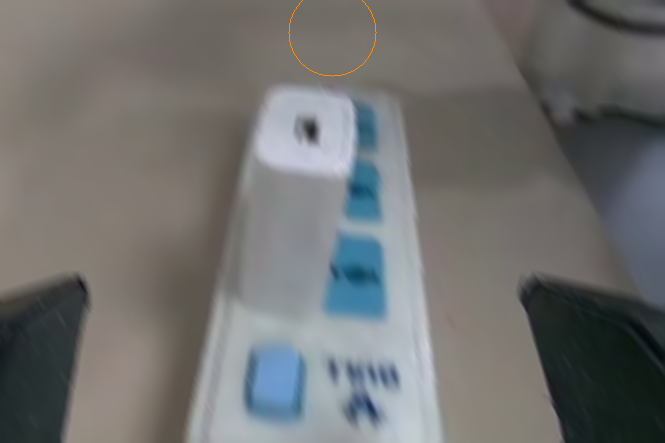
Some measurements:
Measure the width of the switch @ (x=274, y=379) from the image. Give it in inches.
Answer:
0.5
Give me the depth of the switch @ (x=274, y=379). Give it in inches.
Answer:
6.0
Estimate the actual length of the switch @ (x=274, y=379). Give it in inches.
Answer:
0.7
